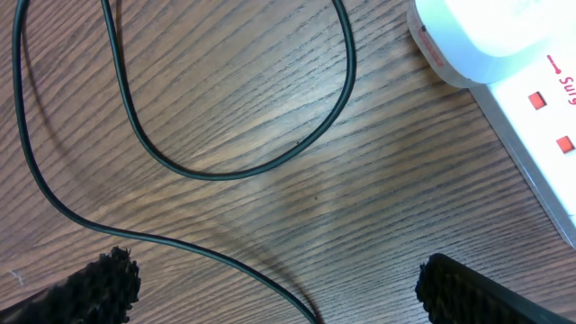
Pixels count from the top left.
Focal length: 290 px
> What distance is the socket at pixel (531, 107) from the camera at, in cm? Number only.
12.4
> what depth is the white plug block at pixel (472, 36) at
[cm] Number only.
9.7
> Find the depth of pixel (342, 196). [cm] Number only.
17.6
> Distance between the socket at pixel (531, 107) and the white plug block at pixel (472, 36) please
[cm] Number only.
5.4
